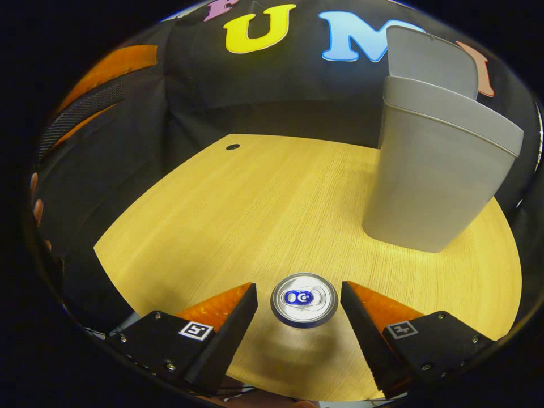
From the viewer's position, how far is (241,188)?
1.318 ft

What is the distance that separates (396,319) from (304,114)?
61.6 centimetres

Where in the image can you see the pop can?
(304, 300)

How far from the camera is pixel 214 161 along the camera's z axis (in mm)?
535

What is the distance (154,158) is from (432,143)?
0.993 m

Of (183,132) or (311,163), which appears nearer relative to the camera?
(311,163)

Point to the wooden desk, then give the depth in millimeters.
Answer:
[252,209], 344 millimeters

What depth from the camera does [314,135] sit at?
552 millimetres

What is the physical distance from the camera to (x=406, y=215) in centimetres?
19.2

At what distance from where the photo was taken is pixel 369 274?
0.208 meters

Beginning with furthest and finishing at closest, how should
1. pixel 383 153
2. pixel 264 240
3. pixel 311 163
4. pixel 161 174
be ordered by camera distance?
pixel 161 174
pixel 311 163
pixel 264 240
pixel 383 153

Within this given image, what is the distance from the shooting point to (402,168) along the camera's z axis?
6.40 inches

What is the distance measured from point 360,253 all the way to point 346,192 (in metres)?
0.155

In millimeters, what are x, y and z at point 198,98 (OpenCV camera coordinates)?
(-329, -492, 583)

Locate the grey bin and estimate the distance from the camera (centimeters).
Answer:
(434, 169), 13.7 centimeters

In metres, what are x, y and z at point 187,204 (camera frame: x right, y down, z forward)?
(-0.199, 0.001, 0.391)

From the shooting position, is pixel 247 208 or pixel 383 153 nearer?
pixel 383 153

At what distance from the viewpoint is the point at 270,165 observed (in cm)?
46.3

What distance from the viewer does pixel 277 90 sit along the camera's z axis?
50.0cm

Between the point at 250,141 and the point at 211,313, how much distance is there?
615 mm
